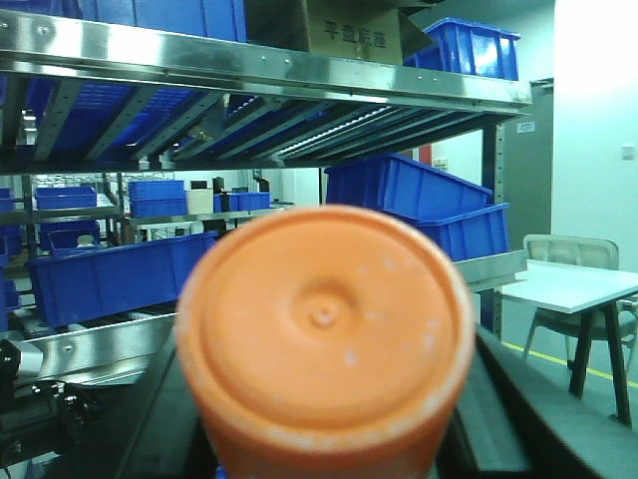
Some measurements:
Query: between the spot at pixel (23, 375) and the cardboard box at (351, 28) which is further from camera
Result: The cardboard box at (351, 28) is farther.
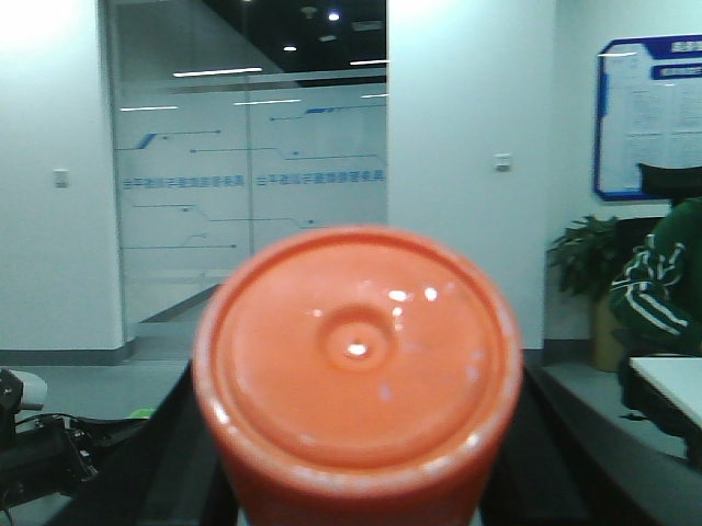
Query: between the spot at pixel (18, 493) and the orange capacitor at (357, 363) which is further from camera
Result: The spot at pixel (18, 493) is farther.
